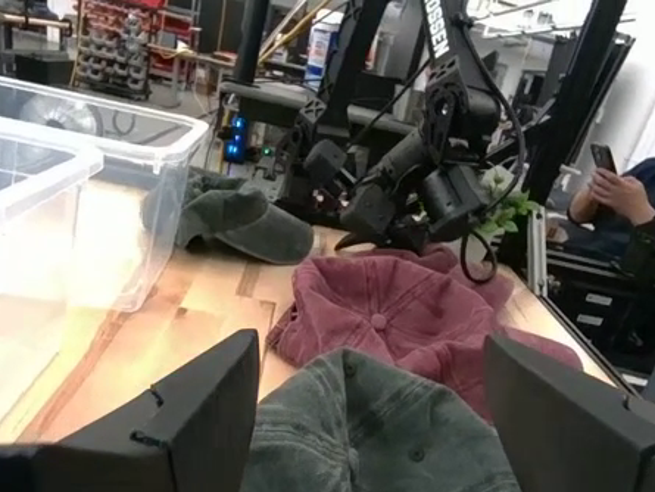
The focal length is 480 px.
(1) If the robot picked up the grey hat located at [377, 455], which way would it have to carry it in the image to reach the cap located at [390, 304], down or up?
Solution: up
(2) Judging by the picture, is the cap located at [390, 304] right of the gripper or left of it?
Solution: right
(3) Is 21 cm forward too short, in the sense that the gripper's fingertips would stop short of the grey hat located at [377, 455]? Return a boolean.
Solution: false
(4) Along the camera's depth axis, is the grey hat located at [377, 455] farther or closer than the cap located at [390, 304]?
Solution: closer
